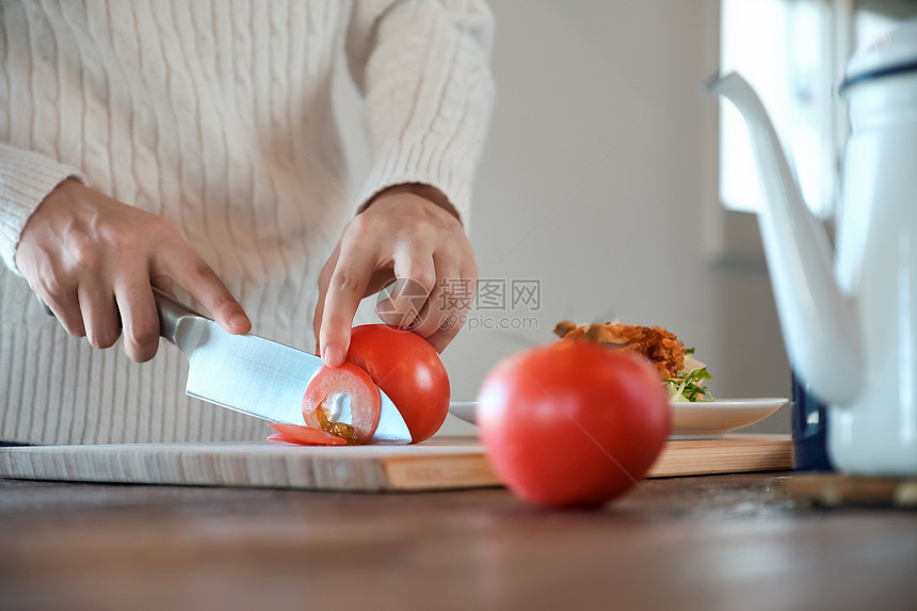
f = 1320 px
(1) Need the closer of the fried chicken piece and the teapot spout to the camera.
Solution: the teapot spout
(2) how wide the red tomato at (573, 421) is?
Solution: 0.078 m
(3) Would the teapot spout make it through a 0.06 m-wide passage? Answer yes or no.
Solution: yes
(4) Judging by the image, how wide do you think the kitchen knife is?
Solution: 0.052 m
